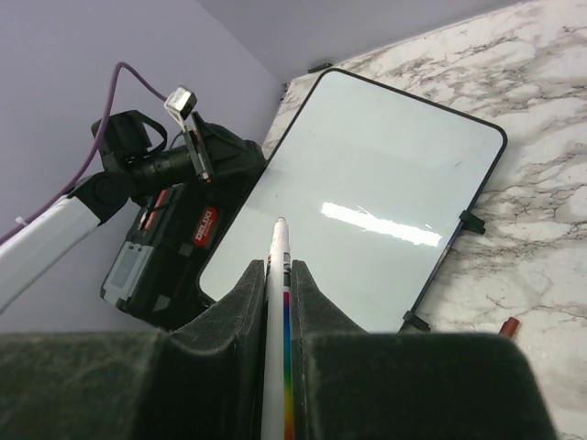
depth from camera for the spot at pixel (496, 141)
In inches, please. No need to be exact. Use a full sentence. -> The range from the camera to the spot at pixel (496, 141) is 19 inches.
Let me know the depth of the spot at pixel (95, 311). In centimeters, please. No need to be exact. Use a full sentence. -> The camera sees the spot at pixel (95, 311) at a depth of 75 centimeters.
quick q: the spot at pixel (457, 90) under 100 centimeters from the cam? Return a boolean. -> True
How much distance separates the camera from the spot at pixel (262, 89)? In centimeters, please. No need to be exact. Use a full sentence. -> The spot at pixel (262, 89) has a depth from the camera of 102 centimeters.
